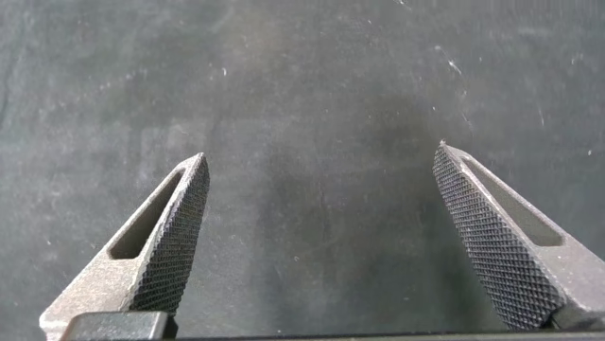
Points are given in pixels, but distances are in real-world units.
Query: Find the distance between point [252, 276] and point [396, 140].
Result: Best guess: 12.8 centimeters.
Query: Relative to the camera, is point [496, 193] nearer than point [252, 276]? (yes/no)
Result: Yes
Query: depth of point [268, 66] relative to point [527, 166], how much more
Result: It's 4.7 centimeters farther away.
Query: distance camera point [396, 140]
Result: About 20.6 centimeters.
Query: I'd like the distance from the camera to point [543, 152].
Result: About 19.1 centimeters.
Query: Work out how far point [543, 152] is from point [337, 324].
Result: Roughly 16.7 centimeters in a straight line.
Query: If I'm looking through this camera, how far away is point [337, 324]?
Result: I'd say 17.5 centimeters.
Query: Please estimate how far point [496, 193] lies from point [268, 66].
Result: Just about 18.7 centimeters.
